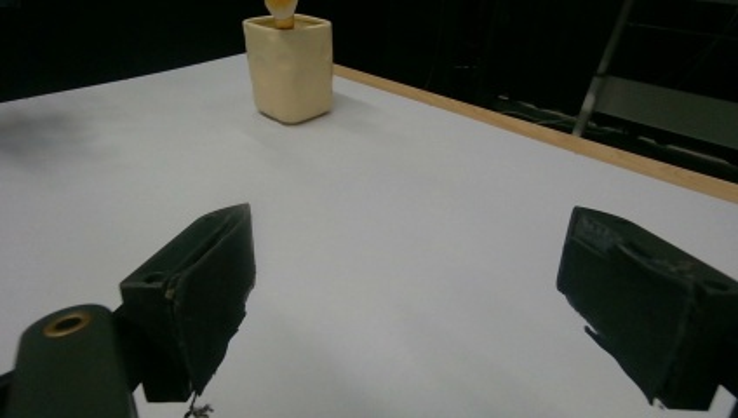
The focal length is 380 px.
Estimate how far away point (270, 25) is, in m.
0.457
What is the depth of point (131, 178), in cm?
36.1
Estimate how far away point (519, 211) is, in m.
0.337
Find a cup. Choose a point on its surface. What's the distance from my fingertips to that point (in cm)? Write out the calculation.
Where the fingertips would meet: at (398, 230), depth ≈ 11.2 cm
Cup: at (289, 67), depth ≈ 42.0 cm
Ahead = object depth − fingertip depth = 42.0 − 11.2 = 30.8 cm
Right of the fingertips ≈ -9.6 cm
Down from the fingertips ≈ -16.4 cm
Straight-line distance = √(ahead² + right² + down²) = √(30.8² + (-9.6)² + (-16.4)²) = 36.2 cm
